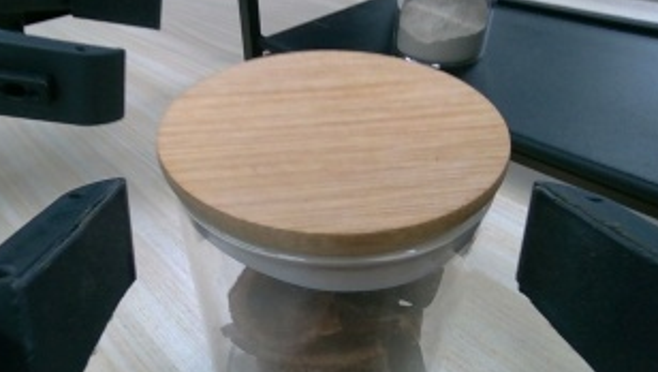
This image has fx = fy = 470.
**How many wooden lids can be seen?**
There is one wooden lid.

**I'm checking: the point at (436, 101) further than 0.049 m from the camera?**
yep

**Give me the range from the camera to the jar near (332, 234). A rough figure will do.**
The camera is 0.07 m from the jar near (332, 234).

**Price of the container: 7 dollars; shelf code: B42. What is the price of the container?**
The container costs 7 dollars.

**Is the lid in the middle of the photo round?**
Yes, the lid is round.

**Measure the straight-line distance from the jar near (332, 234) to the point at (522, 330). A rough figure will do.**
0.12 m or so.

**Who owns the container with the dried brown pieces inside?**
Can't tell from the photo.

